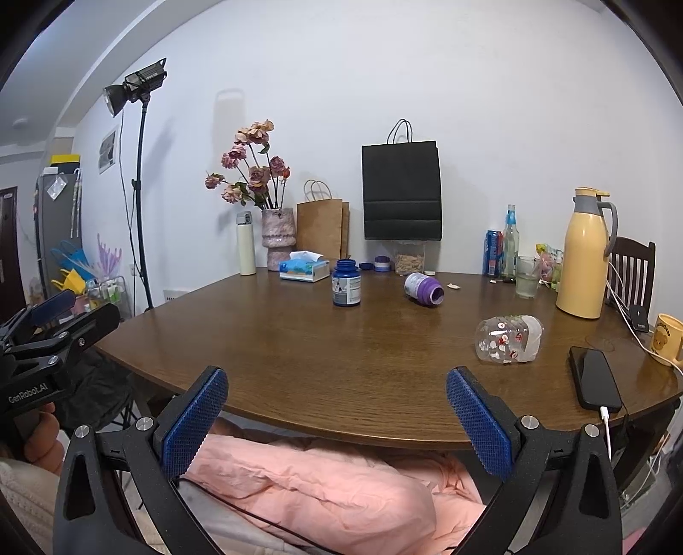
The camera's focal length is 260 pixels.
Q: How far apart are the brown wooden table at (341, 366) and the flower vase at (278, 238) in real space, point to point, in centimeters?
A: 70
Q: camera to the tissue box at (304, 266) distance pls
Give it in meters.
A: 0.79
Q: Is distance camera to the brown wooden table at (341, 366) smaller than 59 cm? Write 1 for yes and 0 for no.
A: 1
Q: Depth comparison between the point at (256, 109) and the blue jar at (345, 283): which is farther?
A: point at (256, 109)
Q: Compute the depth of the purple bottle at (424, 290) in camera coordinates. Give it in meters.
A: 0.54
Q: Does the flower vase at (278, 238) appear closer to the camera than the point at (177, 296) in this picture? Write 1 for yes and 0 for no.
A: 1
